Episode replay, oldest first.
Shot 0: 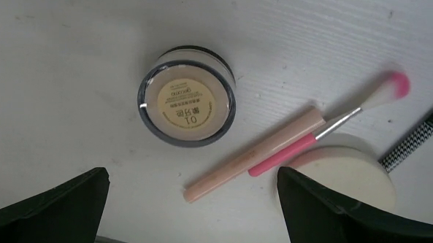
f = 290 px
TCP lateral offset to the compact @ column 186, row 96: left by 0.3 centimeters
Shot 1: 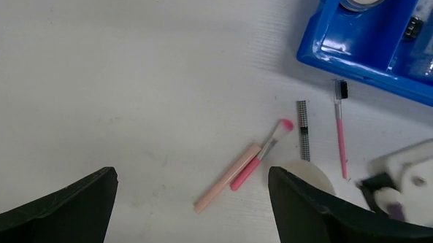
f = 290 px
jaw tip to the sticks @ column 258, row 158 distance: 25.5 centimeters
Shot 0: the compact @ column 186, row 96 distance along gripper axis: 5.0 centimeters
